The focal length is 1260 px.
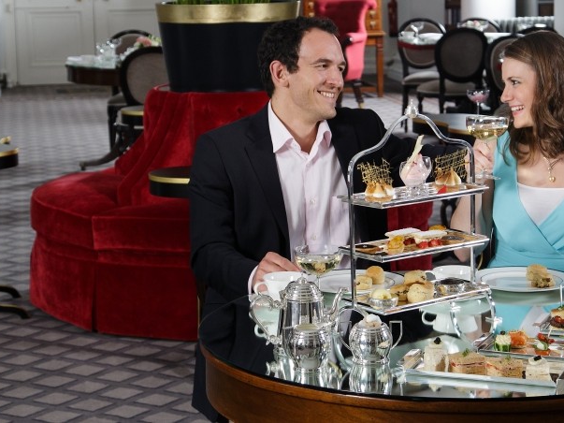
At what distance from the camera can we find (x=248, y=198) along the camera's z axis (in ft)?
9.88

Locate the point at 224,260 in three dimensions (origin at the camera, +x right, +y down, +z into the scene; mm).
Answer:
(-132, 112, 2863)

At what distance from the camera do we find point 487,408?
194cm

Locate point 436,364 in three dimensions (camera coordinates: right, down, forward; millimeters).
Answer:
(259, 256, 2098)

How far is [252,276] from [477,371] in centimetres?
77

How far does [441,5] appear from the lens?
16050 mm

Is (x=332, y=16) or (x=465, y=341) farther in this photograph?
(x=332, y=16)

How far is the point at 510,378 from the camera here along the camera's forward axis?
2024 mm

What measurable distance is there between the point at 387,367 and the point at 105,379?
96.9 inches

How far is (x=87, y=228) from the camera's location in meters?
4.95

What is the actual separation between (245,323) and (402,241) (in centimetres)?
36

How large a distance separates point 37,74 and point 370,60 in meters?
4.63

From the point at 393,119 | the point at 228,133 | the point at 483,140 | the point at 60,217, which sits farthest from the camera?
the point at 393,119

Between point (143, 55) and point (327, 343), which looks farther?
point (143, 55)

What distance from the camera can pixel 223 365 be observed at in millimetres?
2216

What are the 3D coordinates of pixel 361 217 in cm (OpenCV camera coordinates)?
(20, 2, 310)

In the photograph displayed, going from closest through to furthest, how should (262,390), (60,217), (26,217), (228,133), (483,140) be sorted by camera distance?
(262,390), (483,140), (228,133), (60,217), (26,217)

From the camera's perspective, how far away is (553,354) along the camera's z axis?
84.5 inches

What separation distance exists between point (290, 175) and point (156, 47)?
6114 millimetres

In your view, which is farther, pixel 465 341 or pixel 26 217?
pixel 26 217

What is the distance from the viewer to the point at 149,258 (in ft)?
16.1

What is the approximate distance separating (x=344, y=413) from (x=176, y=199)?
10.1 ft

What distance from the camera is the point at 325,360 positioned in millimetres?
2145
